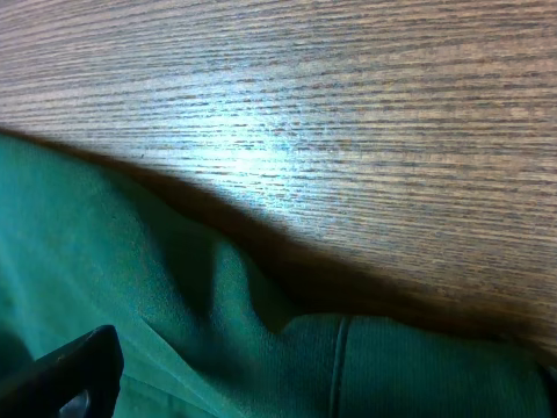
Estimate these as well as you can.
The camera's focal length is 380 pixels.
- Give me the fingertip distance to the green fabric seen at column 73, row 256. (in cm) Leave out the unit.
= 12.1
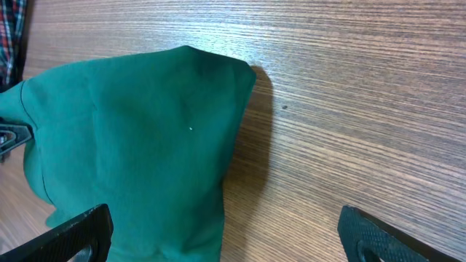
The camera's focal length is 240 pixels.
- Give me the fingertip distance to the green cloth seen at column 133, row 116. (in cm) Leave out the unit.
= 10.7
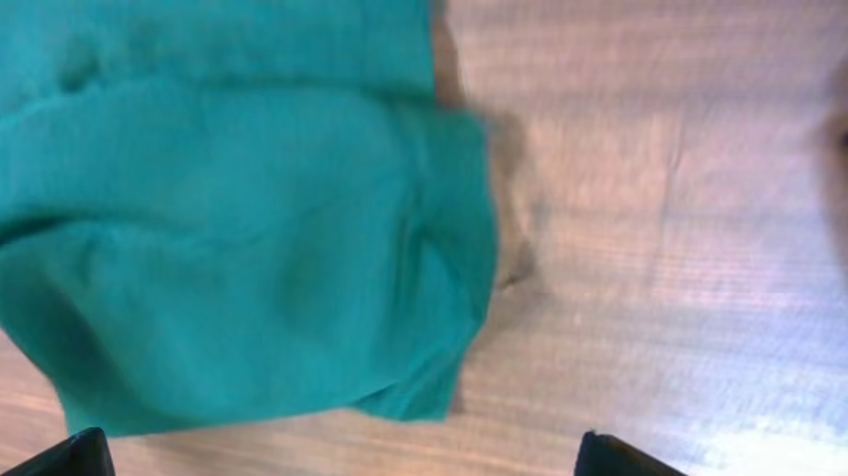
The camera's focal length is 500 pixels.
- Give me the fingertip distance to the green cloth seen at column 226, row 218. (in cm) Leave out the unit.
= 27.4
